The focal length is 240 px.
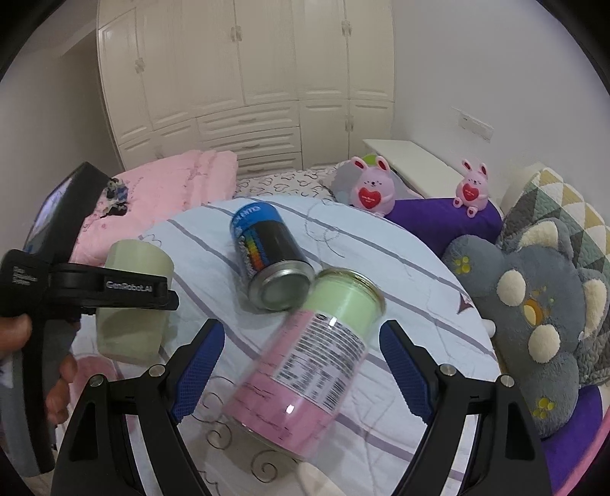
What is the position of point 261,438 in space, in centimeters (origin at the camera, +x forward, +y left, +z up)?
(9.9, 2.1, -9.4)

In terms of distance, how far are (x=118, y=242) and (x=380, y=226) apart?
1.051ft

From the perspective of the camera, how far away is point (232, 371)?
185 millimetres

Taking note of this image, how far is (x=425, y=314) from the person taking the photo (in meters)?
0.209

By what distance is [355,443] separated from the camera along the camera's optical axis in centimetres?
13.4

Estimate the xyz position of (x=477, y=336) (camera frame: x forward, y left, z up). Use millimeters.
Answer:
(183, -181, -76)

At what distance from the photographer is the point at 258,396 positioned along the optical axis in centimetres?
11.4

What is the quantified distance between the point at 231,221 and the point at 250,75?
5.517 feet

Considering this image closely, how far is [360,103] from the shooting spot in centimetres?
151.6

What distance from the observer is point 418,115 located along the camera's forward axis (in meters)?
1.259

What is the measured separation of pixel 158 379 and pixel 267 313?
6.52 inches

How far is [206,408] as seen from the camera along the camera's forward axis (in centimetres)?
15.9

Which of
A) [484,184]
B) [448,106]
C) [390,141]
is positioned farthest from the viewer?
[390,141]

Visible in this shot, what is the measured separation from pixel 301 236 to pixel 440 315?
196mm

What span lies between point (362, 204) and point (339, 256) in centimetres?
32.0

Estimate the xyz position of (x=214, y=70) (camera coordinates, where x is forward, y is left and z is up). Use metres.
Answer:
(1.206, 0.626, 1.395)

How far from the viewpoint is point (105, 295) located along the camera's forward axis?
102mm

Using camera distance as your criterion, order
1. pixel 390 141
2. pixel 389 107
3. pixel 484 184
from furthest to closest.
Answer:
pixel 389 107 → pixel 390 141 → pixel 484 184

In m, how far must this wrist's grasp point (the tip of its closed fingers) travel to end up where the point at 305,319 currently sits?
0.021

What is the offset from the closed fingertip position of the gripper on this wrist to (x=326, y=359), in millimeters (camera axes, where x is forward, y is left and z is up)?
(0, -14, -21)

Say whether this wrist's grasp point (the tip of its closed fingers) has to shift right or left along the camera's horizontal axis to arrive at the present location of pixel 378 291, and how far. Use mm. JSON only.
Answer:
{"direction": "right", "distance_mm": 58}

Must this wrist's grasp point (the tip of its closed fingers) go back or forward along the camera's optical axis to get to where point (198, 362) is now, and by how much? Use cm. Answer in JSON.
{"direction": "back", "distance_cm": 4.8}

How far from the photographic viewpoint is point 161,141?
4.943ft

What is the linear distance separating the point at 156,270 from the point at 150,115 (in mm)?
1958

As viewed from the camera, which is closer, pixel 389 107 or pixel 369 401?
pixel 369 401

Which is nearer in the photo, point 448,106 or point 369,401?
point 369,401

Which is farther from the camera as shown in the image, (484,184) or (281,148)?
(281,148)
